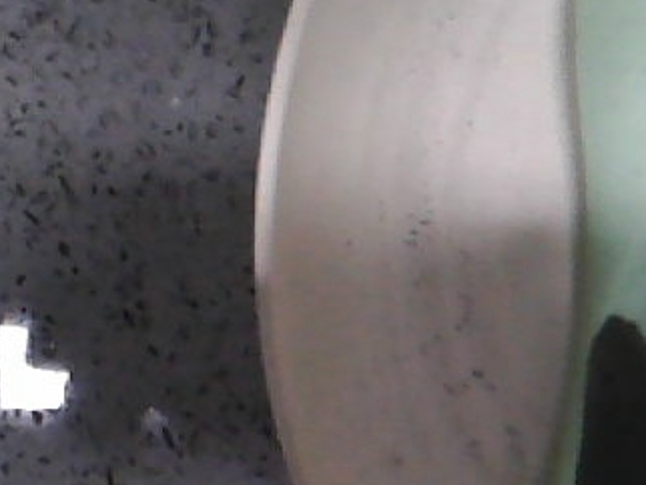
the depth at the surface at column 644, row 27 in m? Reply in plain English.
0.158m.
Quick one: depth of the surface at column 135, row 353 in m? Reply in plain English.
Looks like 0.172m.
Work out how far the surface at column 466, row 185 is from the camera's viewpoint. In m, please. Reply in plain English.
Maybe 0.168m.
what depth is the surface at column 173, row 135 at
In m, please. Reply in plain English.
0.170m from the camera.
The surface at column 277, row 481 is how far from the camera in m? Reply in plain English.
It's roughly 0.174m from the lens.
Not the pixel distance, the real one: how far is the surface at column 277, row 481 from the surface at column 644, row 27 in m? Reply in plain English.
My estimate is 0.098m.
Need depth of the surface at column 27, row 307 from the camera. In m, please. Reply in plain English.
0.171m or so.
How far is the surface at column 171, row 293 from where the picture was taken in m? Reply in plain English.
It's 0.172m away.
